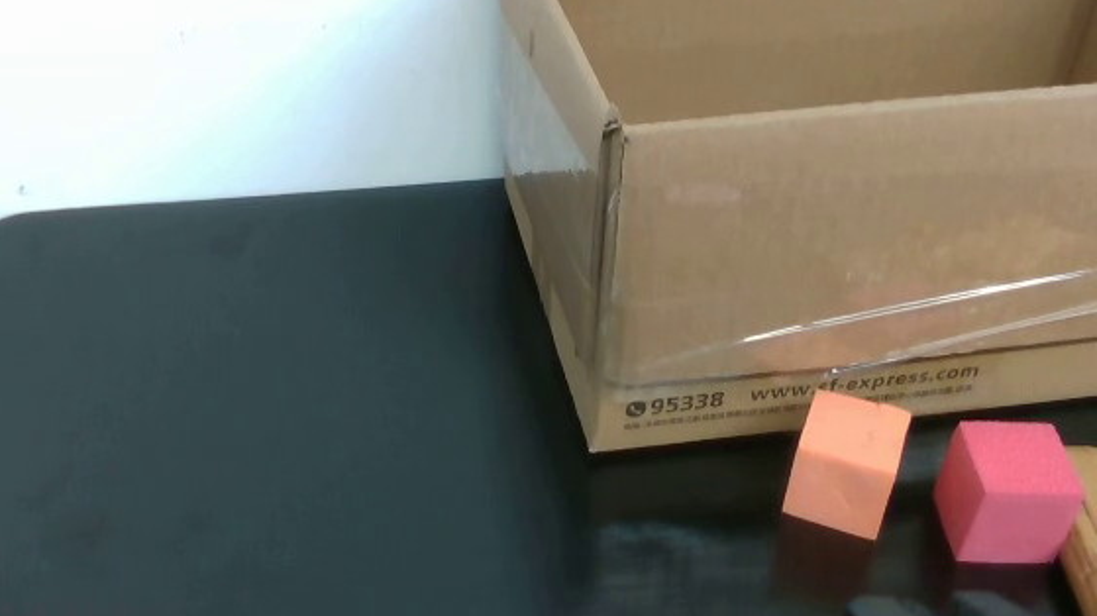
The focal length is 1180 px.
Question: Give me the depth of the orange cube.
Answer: It's about 43 centimetres away.

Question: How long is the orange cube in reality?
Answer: Around 5 centimetres, longest side.

